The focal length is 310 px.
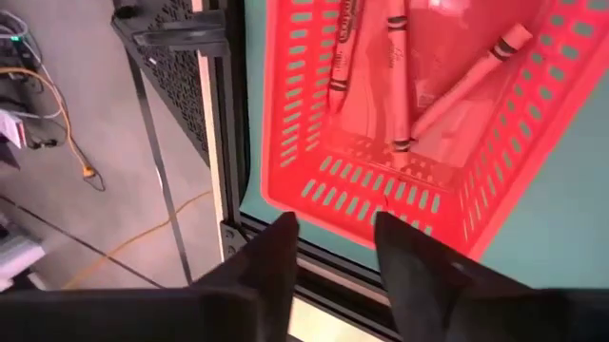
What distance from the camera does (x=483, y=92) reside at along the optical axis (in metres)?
0.151

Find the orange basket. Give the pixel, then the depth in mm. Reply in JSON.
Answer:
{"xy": [314, 142], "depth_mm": 205}

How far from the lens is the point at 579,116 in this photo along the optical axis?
13.8 centimetres

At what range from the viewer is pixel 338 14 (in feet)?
0.542

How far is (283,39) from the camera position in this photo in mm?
138

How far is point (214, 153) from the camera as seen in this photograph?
25.6 centimetres

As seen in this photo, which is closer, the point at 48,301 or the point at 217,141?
the point at 48,301

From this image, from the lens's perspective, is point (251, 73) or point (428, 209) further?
point (251, 73)

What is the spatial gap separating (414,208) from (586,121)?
0.088 metres

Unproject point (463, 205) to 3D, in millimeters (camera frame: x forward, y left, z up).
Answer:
(159, -81, -17)

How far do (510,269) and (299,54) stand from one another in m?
0.178

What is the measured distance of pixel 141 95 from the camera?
102.3 centimetres

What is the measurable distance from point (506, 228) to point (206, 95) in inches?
8.56

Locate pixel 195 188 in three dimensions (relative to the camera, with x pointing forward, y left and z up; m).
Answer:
(1.091, 0.395, -0.053)

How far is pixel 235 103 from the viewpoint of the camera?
0.220 m

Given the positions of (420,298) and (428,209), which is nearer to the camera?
(420,298)

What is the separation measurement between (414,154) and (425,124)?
0.072ft

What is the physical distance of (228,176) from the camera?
267 mm
